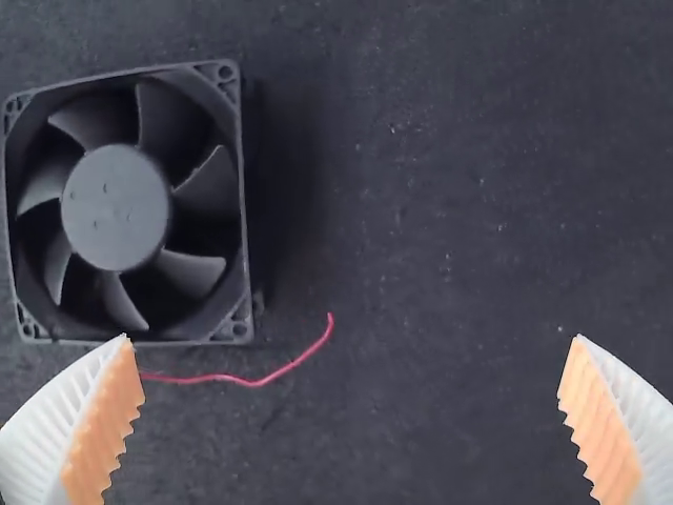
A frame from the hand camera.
<question>For the log: distance between point (64, 317) and point (232, 27), in inches? Roughly is fine.</question>
<answer>around 5 inches</answer>
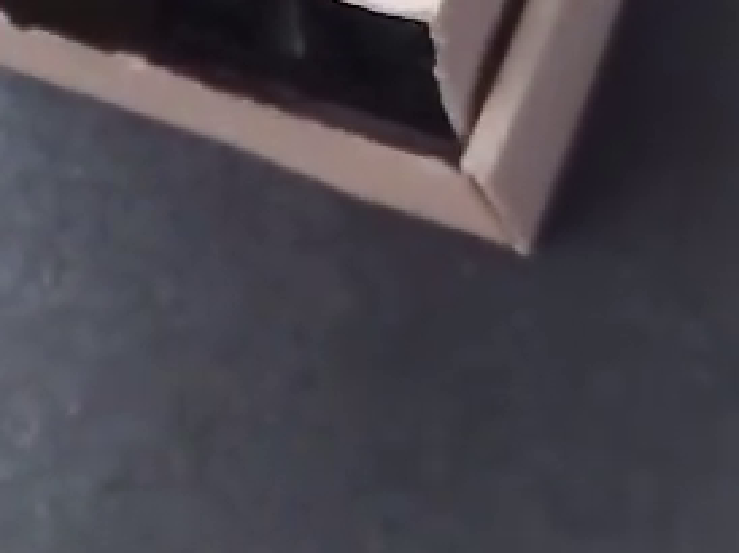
<question>For the log: distance between the cooling fan @ (249, 20) and point (308, 473), in inches? Roughly is fine.</question>
<answer>around 5 inches</answer>
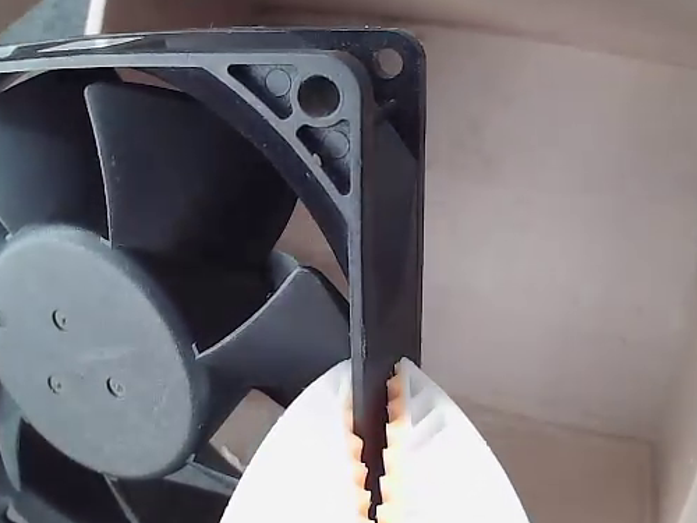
<question>For the log: distance between point (662, 155) and the fan @ (149, 310), in inches? Roughly is fine.</question>
<answer>around 7 inches</answer>
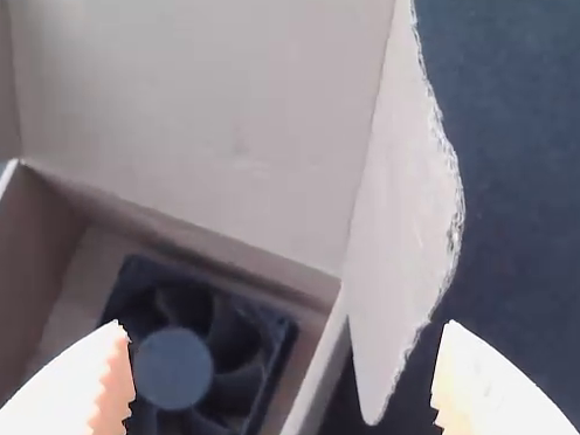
<question>For the log: distance between the fan @ (192, 375) and point (404, 61), in inches? Roughly is fine.</question>
<answer>around 8 inches</answer>
